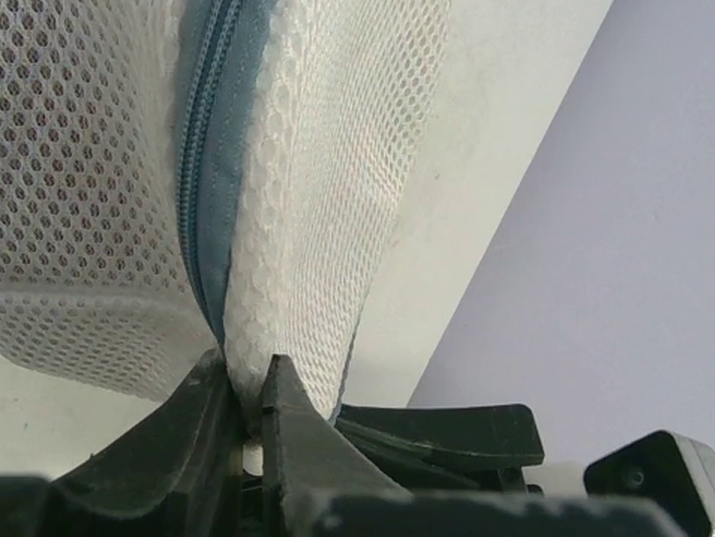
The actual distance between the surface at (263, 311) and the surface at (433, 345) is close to 672mm.
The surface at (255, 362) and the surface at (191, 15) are 63mm apart.
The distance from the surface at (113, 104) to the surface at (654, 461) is 219mm.
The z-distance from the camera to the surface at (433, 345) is 777mm.
